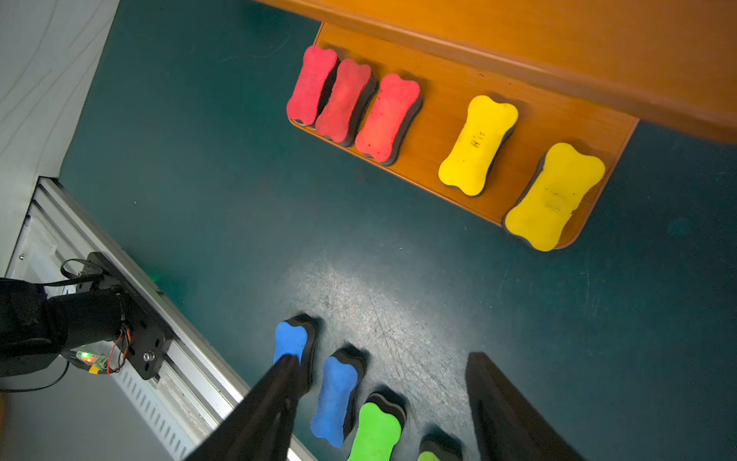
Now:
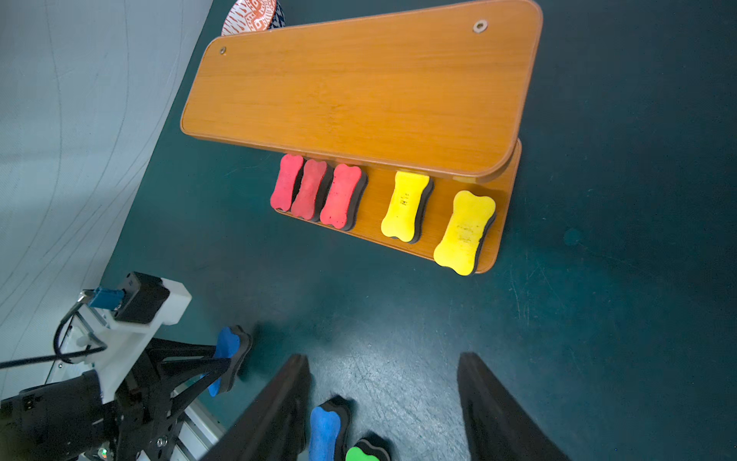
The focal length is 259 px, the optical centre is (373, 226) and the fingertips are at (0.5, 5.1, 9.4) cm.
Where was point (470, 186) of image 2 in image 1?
[572, 140]
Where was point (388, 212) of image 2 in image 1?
[451, 153]
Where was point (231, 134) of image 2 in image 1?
out of view
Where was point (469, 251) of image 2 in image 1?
[554, 223]
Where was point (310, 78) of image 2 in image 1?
out of view
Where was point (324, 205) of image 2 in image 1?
[362, 127]
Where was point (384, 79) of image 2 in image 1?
out of view
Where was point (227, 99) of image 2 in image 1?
out of view
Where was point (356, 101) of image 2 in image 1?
out of view
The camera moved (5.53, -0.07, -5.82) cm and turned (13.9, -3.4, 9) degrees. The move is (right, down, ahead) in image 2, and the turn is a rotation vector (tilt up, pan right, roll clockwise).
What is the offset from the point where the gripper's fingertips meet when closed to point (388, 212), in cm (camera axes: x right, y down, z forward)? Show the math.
Same point in image 1: (451, 153)
Lens distortion: small
Without the rotation = (451, 153) rotated by (-13.9, 3.4, -9) degrees = (457, 205)
Parallax in x = 457 − 388 = 69 px
Pixels from centre = 457 − 373 = 84 px
Depth = (focal length × move right − pixels from centre × move ahead) / parallax = (259 × 5.53 − 84 × (-5.82)) / 69 = (1432.27 − (-488.88)) / 69 = 1921.15 / 69 = 27.8 cm
Right of the camera = (x − centre x) × depth / focal length = (388 − 373) × 27.8 / 259 = 1.6 cm
Down from the camera = (y − centre y) × depth / focal length = (212 − 226) × 27.8 / 259 = -1.5 cm
Offset = (right, down, depth) − fingertips = (1.6, -1.5, 27.8) − (0.5, 5.1, 9.4) = (1.1, -6.6, 18.4) cm
Between the fingers? no
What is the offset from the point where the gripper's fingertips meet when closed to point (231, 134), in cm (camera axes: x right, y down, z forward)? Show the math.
Same point in image 1: out of view, so can't triangulate
Estimated depth ≈ 21.7 cm
Right of the camera ≈ -11.9 cm
Down from the camera ≈ -7.2 cm
Offset = (right, down, depth) − fingertips = (-11.9, -7.2, 21.7) − (0.5, 5.1, 9.4) = (-12.4, -12.3, 12.3) cm
Between the fingers? no
